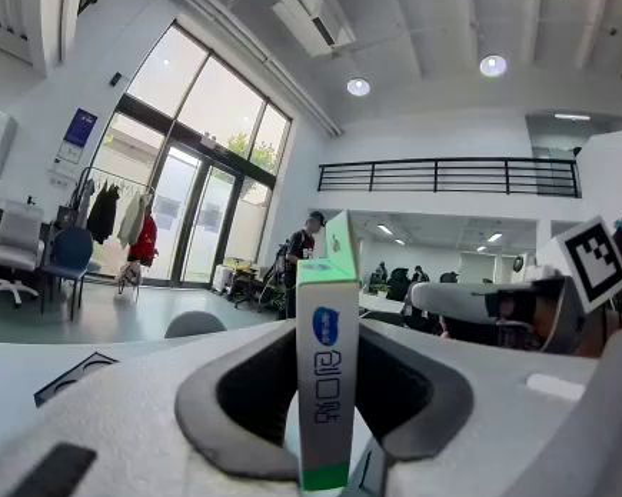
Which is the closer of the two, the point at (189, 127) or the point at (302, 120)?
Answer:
point at (189, 127)
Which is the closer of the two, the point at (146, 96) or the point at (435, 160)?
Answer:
point at (146, 96)
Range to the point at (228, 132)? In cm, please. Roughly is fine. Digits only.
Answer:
393
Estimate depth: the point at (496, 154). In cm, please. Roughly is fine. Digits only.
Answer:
361
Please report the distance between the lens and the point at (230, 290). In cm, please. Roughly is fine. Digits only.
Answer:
397
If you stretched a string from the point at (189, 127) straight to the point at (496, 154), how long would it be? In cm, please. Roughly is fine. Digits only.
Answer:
644
